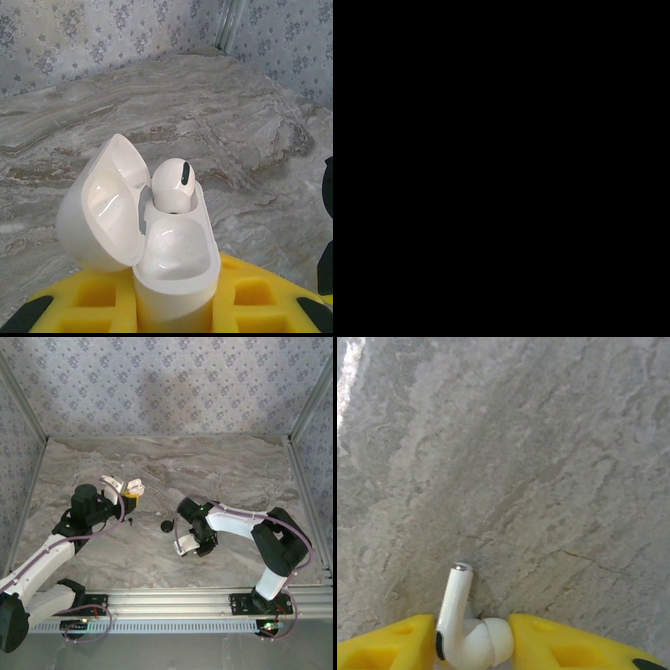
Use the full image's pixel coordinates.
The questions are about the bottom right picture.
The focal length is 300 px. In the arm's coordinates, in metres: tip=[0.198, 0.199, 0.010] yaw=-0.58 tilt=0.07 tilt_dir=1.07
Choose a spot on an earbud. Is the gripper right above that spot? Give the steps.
Earbud: at (469, 639)
Spot straight below the gripper: (470, 620)
Error right in the picture ≈ -0.001 m
Error up in the picture ≈ 0.004 m
Picture right, in the arm's axes = (cos(yaw), sin(yaw)) = (cos(-0.58), sin(-0.58)) = (0.836, -0.548)
Picture up, in the arm's axes = (-sin(yaw), cos(yaw)) = (0.548, 0.836)
Move = error right × picture right + error up × picture up = -0.001 × (0.836, -0.548) + 0.004 × (0.548, 0.836) = (0.001, 0.004) m
Target = tip + move = (0.198, 0.199) + (0.001, 0.004) = (0.199, 0.203) m
Distance to move = √(0.001² + 0.004²) = 0.004 m
Lined up (within 0.02 m)? 0.004 < 0.02, so yes
